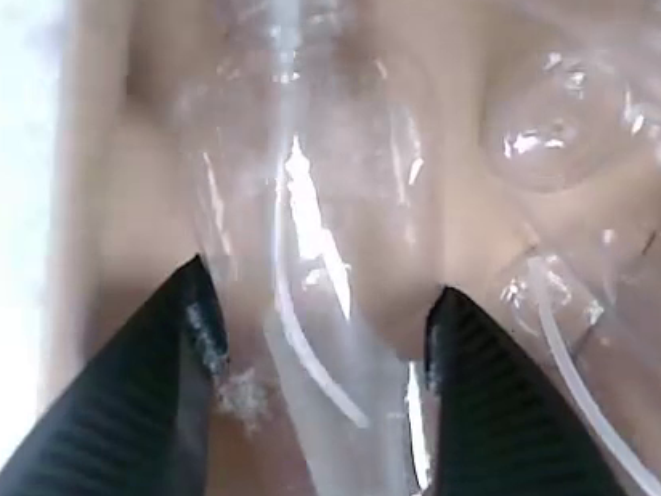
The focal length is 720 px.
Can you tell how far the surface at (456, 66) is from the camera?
Its depth is about 14.8 cm.

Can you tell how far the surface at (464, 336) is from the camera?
Its depth is about 11.9 cm.

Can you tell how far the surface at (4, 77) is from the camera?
Its depth is about 12.5 cm.

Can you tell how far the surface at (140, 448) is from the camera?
Its depth is about 9.3 cm.

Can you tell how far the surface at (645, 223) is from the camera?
Its depth is about 19.2 cm.

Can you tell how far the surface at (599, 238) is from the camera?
Its depth is about 19.0 cm.

